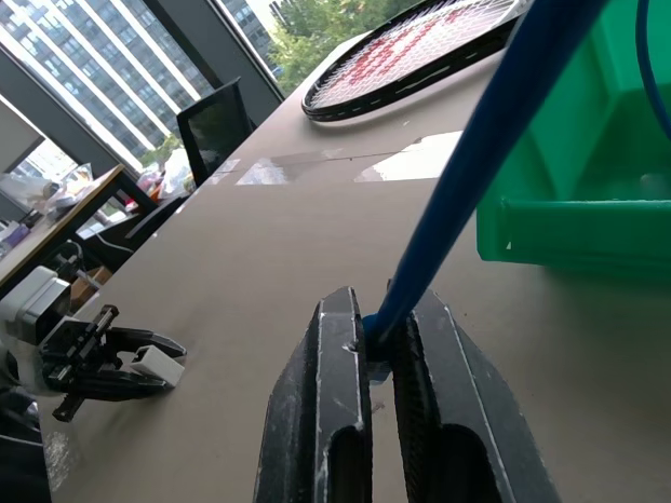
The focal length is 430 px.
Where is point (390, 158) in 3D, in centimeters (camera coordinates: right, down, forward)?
(5.1, -8.5, 38.9)

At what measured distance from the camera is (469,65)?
0.407 metres

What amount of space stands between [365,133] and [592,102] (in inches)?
10.06

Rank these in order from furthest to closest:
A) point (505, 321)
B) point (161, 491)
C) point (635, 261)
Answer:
point (161, 491) → point (505, 321) → point (635, 261)

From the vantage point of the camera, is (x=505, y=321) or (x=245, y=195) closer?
(x=505, y=321)

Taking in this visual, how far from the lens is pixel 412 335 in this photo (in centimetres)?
7.6

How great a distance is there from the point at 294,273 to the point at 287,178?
18.9 cm

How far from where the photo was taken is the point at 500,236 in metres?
0.197

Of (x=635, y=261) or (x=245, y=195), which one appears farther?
(x=245, y=195)

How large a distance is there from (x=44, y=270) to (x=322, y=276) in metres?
0.232

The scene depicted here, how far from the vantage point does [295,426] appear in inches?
2.37

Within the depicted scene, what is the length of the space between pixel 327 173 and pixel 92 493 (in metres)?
0.338

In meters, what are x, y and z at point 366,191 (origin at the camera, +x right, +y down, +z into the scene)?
(0.027, -0.052, 0.370)

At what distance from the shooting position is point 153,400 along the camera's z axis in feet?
1.110

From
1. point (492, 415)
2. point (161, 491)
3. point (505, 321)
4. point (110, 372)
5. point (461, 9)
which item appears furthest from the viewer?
point (461, 9)

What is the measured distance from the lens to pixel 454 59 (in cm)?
40.5

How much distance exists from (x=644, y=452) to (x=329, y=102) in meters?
0.515

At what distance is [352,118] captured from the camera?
1.689 ft

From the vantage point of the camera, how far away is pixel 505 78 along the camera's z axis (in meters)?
0.046

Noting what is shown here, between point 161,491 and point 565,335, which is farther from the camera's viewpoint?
point 161,491

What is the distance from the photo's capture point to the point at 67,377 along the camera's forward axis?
32.5cm

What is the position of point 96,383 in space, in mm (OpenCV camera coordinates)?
(-185, 103, 325)

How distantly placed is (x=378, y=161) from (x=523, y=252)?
0.224 m
